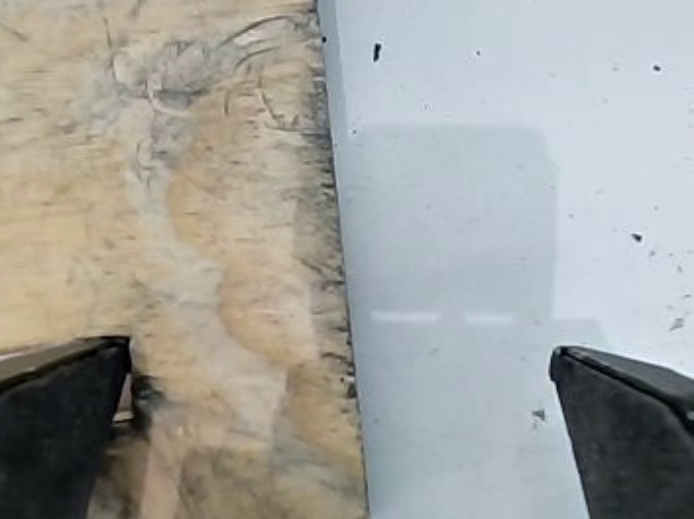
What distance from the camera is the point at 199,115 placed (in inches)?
4.23

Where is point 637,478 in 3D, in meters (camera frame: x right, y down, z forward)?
(0.036, 0.027, 0.071)

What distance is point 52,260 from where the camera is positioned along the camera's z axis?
0.099m

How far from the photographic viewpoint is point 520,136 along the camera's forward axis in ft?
0.420

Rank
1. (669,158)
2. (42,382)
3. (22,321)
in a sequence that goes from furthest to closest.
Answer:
(669,158)
(22,321)
(42,382)

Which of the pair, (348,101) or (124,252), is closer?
(124,252)

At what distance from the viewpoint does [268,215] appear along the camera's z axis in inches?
3.99

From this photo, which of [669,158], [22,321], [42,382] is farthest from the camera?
[669,158]

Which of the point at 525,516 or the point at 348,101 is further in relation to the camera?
the point at 348,101

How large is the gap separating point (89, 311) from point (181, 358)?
0.017m

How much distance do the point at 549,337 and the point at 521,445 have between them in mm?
22

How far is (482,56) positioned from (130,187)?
0.079 meters

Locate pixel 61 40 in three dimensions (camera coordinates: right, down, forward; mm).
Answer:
(-50, -38, 112)

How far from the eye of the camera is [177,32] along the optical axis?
11.2cm

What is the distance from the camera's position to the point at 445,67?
0.134 m

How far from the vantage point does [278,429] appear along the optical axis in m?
0.090

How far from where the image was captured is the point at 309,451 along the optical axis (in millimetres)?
88

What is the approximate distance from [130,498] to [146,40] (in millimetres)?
79

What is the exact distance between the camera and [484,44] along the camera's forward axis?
0.443 ft

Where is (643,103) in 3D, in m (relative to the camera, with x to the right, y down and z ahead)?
(0.062, -0.032, 0.129)

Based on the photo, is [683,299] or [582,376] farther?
[683,299]

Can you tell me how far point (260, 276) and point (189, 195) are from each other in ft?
0.062

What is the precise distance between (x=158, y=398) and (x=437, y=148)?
75 mm
